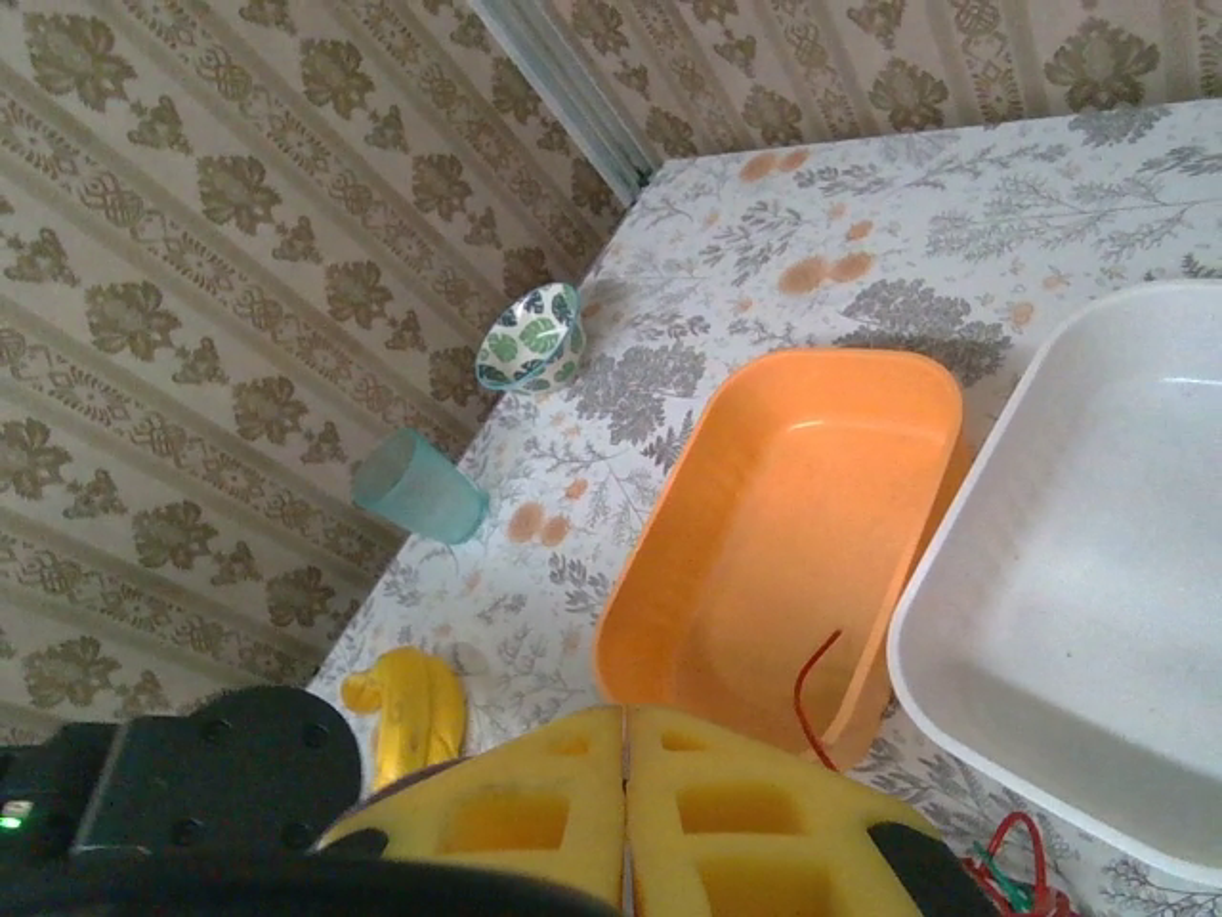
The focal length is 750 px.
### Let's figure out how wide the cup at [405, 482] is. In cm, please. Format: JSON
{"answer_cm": 7.1}

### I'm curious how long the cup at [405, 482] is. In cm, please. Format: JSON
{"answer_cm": 11.2}

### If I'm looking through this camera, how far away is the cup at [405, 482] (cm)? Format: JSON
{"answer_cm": 59.9}

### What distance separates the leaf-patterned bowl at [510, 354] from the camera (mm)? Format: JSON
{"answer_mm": 738}

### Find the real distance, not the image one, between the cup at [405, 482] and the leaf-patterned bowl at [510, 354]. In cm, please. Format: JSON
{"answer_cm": 19.6}

